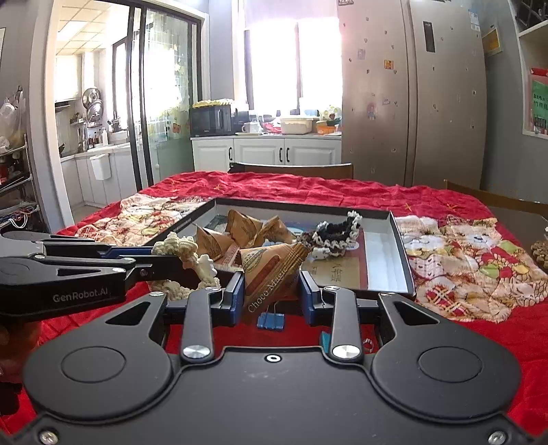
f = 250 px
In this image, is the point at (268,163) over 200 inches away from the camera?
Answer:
No
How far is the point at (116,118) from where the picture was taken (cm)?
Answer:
315.8
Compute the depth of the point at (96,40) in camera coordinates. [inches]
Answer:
91.5
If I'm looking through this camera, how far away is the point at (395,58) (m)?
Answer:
1.116
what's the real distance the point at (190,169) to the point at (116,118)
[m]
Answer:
2.069
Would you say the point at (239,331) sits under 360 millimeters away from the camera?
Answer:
Yes
